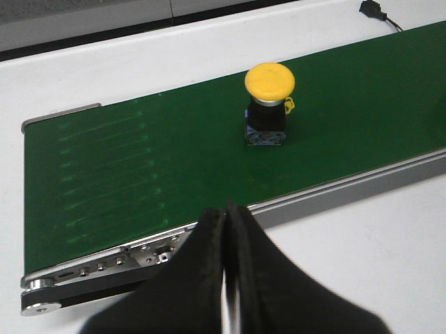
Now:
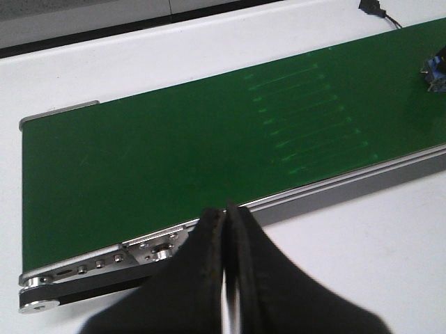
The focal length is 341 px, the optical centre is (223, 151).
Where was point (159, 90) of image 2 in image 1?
[161, 92]
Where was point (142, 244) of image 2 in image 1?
[144, 247]
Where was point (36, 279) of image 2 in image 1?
[38, 281]
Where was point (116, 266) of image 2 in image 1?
[118, 268]
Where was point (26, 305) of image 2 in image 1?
[28, 307]
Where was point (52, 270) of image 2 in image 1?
[54, 272]
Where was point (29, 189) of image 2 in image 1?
[31, 191]
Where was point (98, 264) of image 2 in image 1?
[100, 267]
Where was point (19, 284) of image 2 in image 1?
[21, 286]
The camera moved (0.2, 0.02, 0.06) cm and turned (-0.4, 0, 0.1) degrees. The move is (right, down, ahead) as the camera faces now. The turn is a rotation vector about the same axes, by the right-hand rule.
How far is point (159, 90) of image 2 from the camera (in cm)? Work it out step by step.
Match in image 1: (161, 92)
Lens distortion: small
Corrected for the turn = (161, 92) rotated by (0.4, 0, -0.1) degrees = (161, 90)
Parallax in x = 161 − 159 = 2 px, too small to triangulate
Estimated depth ≈ 35.4 cm
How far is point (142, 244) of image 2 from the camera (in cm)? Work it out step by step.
Match in image 1: (144, 247)
Lens distortion: small
Corrected for the turn = (144, 247) rotated by (0.4, 0, -0.1) degrees = (144, 245)
Parallax in x = 144 − 142 = 2 px, too small to triangulate
Estimated depth ≈ 27.9 cm
